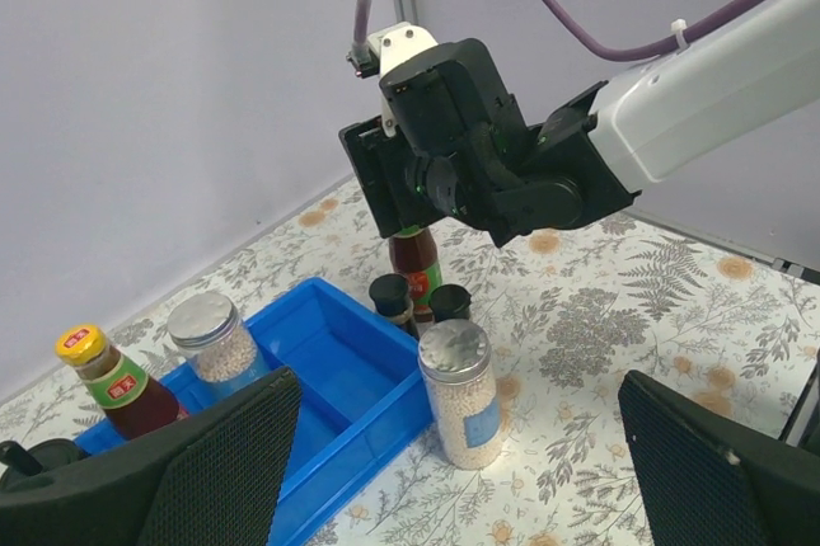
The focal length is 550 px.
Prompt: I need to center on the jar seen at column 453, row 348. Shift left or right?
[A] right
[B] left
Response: B

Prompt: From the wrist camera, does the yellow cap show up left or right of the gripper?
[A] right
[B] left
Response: B

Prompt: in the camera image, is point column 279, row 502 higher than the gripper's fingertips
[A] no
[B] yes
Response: A

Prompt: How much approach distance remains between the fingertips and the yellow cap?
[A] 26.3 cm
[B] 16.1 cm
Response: B

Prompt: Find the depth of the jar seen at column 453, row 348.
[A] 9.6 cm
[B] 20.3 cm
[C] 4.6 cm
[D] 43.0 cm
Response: D

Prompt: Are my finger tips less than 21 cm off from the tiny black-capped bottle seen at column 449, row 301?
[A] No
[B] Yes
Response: A

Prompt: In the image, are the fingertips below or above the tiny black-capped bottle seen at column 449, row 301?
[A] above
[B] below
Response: B

